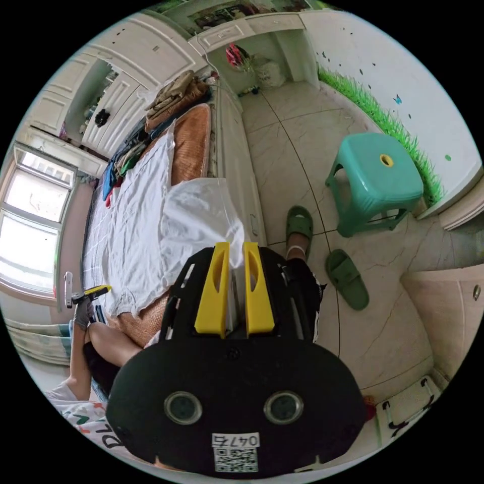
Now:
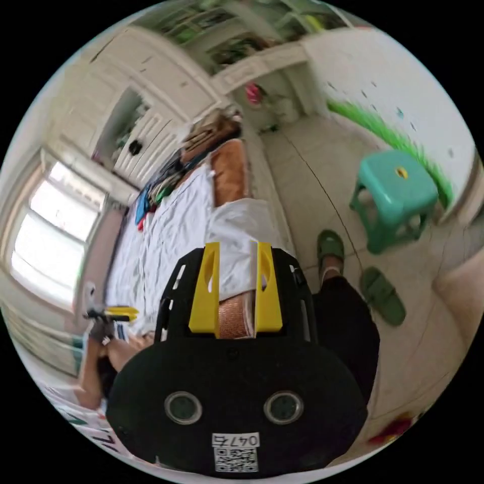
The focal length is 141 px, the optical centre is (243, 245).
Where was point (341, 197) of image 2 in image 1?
[318, 172]
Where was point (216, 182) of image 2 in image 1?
[175, 154]
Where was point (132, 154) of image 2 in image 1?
[99, 125]
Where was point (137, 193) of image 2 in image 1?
[105, 164]
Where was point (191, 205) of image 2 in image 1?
[151, 180]
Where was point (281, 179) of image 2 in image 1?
[256, 146]
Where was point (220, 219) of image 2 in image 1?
[172, 201]
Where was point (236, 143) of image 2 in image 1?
[203, 109]
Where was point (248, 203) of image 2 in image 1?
[203, 183]
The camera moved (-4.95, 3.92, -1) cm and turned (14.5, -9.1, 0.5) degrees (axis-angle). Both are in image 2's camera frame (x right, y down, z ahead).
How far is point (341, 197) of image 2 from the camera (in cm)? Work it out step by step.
In image 1: (318, 172)
Lens distortion: too large to triangulate
Depth by eye ≈ 64.0 cm
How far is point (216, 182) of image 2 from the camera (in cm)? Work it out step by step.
In image 1: (175, 154)
Lens distortion: too large to triangulate
Depth by eye ≈ 42.9 cm
